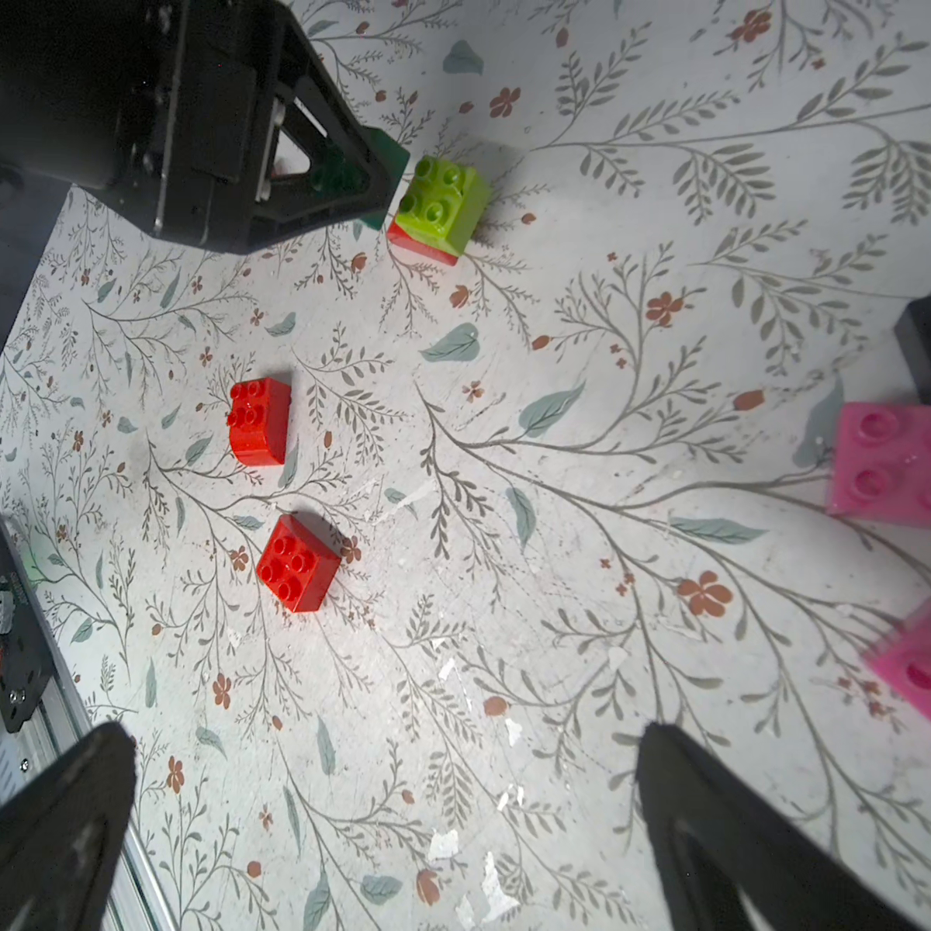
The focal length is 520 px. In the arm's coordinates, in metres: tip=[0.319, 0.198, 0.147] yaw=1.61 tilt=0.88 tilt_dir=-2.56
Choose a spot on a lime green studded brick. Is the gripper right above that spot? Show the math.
Lime green studded brick: pixel (448, 195)
Where the gripper would land: (579, 675)
Offset right in the picture ≈ -0.031 m
Offset up in the picture ≈ 0.194 m
Picture right, in the arm's axes = (cos(yaw), sin(yaw)) = (cos(1.61), sin(1.61)) = (-0.039, 0.999)
Picture up, in the arm's axes = (-sin(yaw), cos(yaw)) = (-0.999, -0.039)
Move = offset right · picture right + offset up · picture up = -0.031 · (-0.039, 0.999) + 0.194 · (-0.999, -0.039) = (-0.193, -0.039) m
New position = tip + move = (0.319, 0.198) + (-0.193, -0.039) = (0.126, 0.159) m
Length of the move = √((-0.193)² + (-0.039)²) = 0.197 m
Lined up (within 0.02 m)? 0.197 ≥ 0.02, so no
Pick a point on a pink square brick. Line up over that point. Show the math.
Pink square brick: pixel (908, 454)
Where the gripper would land: (579, 675)
Offset right in the picture ≈ 0.104 m
Offset up in the picture ≈ 0.065 m
Picture right, in the arm's axes = (cos(yaw), sin(yaw)) = (cos(1.61), sin(1.61)) = (-0.039, 0.999)
Picture up, in the arm's axes = (-sin(yaw), cos(yaw)) = (-0.999, -0.039)
Move = offset right · picture right + offset up · picture up = 0.104 · (-0.039, 0.999) + 0.065 · (-0.999, -0.039) = (-0.069, 0.101) m
New position = tip + move = (0.319, 0.198) + (-0.069, 0.101) = (0.250, 0.299) m
Length of the move = √((-0.069)² + 0.101²) = 0.122 m
Lined up to begin with (within 0.02 m)? 0.122 ≥ 0.02, so no
